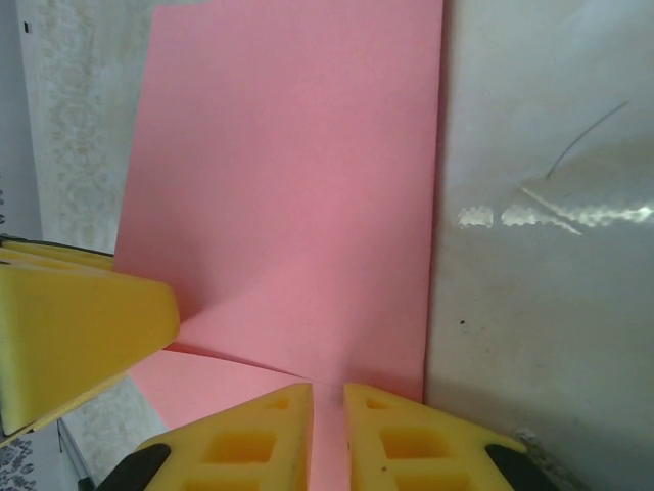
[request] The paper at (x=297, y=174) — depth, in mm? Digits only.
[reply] 99
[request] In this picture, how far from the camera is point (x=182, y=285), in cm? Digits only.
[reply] 15.0
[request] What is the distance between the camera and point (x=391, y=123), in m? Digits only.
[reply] 0.080
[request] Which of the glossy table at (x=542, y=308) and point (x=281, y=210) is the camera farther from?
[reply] point (x=281, y=210)
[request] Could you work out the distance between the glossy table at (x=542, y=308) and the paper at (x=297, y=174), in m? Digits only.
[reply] 0.061
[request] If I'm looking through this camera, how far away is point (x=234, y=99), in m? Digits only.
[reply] 0.116
